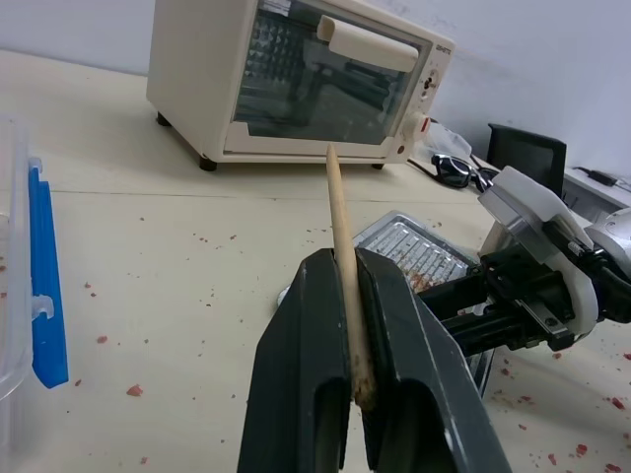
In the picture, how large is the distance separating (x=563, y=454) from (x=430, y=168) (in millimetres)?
526

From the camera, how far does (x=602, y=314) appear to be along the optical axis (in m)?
0.232

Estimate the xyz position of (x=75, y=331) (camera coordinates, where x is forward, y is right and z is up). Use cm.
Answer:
(20.3, -12.3, -4.8)

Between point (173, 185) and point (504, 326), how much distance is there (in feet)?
0.946

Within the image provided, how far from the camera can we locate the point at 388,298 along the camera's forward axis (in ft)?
0.237

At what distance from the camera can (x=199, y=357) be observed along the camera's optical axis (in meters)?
0.212

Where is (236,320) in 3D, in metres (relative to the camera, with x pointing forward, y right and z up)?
(0.242, -0.047, -0.050)

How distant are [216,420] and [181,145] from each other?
0.324 m

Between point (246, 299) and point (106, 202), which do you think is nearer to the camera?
point (246, 299)

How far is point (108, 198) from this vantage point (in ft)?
1.021

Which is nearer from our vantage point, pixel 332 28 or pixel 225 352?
pixel 225 352

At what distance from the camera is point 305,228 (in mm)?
358

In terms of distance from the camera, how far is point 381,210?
0.450m

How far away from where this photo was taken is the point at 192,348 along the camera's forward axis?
21.5 cm

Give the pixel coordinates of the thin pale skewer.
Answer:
(340, 218)

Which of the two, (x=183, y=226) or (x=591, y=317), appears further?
(x=183, y=226)

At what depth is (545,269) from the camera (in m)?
0.236
